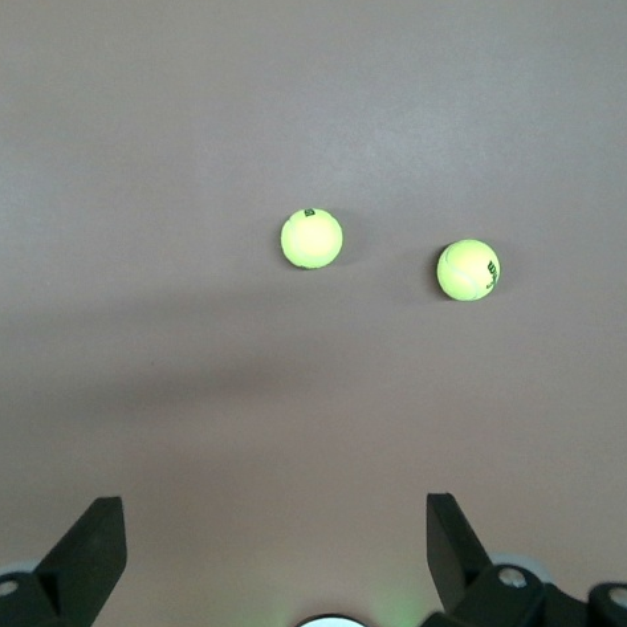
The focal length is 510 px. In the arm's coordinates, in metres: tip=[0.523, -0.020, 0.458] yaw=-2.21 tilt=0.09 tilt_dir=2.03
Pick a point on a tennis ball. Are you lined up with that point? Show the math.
Tennis ball: at (310, 237)
Spot straight below the gripper: (311, 292)
Gap right in the image ~ 0.001 m
Gap up in the image ~ 0.067 m
Image right, in the arm's axes = (cos(yaw), sin(yaw)) = (cos(-2.21), sin(-2.21)) = (-0.597, -0.803)
Image up, in the arm's axes = (-sin(yaw), cos(yaw)) = (0.803, -0.597)
Move = gap right * image right + gap up * image up = 0.001 * (-0.597, -0.803) + 0.067 * (0.803, -0.597) = (0.053, -0.041) m
Goal = tip + move = (0.523, -0.020) + (0.053, -0.041) = (0.576, -0.061) m
Length of the move = sqrt(0.053**2 + (-0.041)**2) = 0.067 m
Lined up (within 0.02 m)? 0.067 >= 0.02, so no
